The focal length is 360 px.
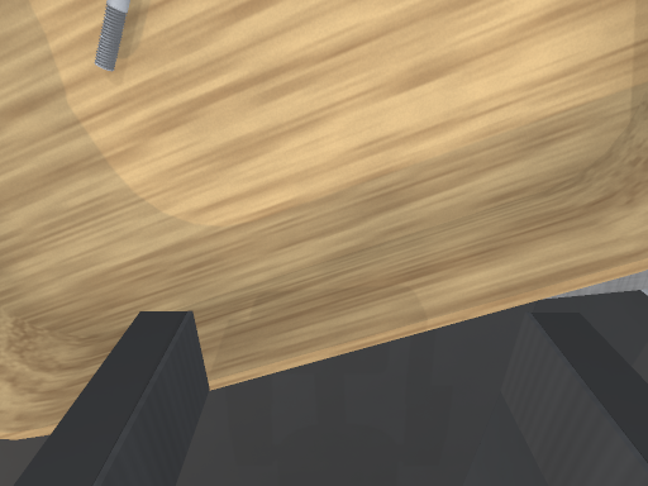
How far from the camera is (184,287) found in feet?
0.563

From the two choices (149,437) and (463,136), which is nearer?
(149,437)

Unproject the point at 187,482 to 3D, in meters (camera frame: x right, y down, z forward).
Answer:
(-0.099, 0.174, 0.263)

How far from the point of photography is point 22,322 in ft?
0.587

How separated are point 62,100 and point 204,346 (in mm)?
104

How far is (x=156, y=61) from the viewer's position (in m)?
0.124

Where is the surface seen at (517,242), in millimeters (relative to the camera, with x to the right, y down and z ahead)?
(69, 0, 129)

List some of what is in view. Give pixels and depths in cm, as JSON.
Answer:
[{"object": "bolt", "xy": [112, 33], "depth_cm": 11.4}]

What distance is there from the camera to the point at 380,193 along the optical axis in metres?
0.149

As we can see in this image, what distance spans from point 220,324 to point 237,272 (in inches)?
1.01

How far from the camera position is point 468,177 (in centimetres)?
14.6

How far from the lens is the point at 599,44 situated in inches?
4.85

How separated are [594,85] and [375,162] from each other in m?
0.081

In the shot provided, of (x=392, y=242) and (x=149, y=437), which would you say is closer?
(x=149, y=437)

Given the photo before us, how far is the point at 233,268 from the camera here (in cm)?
16.7

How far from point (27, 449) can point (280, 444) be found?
0.168 m

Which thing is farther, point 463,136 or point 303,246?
point 303,246

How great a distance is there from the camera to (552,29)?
121 millimetres
